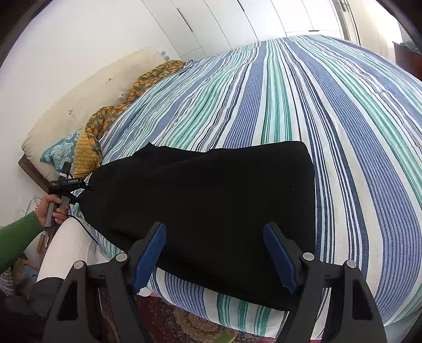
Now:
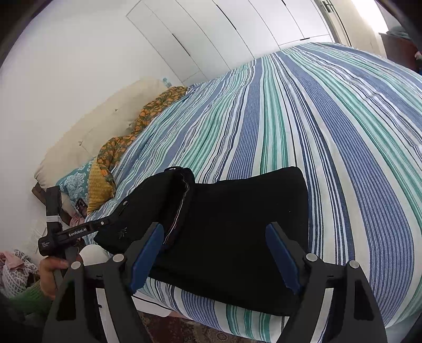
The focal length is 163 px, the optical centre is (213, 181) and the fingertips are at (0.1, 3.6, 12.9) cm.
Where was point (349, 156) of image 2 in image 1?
[358, 142]
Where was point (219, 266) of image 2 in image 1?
[211, 245]
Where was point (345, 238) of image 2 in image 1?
[357, 225]
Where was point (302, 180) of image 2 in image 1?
[308, 156]
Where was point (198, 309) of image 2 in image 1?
[183, 295]
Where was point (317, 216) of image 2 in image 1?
[326, 198]
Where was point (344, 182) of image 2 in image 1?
[353, 167]
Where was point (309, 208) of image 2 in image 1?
[316, 189]
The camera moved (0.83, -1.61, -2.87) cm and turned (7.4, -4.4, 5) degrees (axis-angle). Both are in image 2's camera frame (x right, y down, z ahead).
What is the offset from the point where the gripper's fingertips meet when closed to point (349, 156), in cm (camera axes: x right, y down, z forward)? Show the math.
Match in image 1: (358, 142)
Lens distortion: too large to triangulate
Estimated depth ≈ 16.9 cm
Right of the camera ≈ 19.5 cm
Down from the camera ≈ -3.6 cm
From the fingertips = (right, down, depth) - fingertips = (19.5, -3.6, 16.9) - (0.1, 3.6, 12.9) = (19.4, -7.2, 4.0) cm
Between the fingers? no
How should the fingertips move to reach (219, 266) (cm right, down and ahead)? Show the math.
Match in image 1: (211, 245)
Lens distortion: noticeable, but triangulation still works here
With the camera's turn undone = (211, 245) rotated by (-7.4, 4.4, -5) degrees = (231, 270)
Parallax in x = 231 - 219 = 12 px
Pixels from centre = 231 - 213 = 18 px
Depth = (focal length × move right - pixels from centre × move ahead) / parallax = (163 × 0.83 - 18 × (-2.87)) / 12 = (135.29 - (-51.66)) / 12 = 186.95 / 12 = 15.6 cm
Right of the camera ≈ 0.7 cm
Down from the camera ≈ 9.1 cm
From the fingertips = (right, down, depth) - fingertips = (0.7, 9.1, 15.6) - (0.1, 3.6, 12.9) = (0.6, 5.5, 2.7) cm
Between the fingers? no
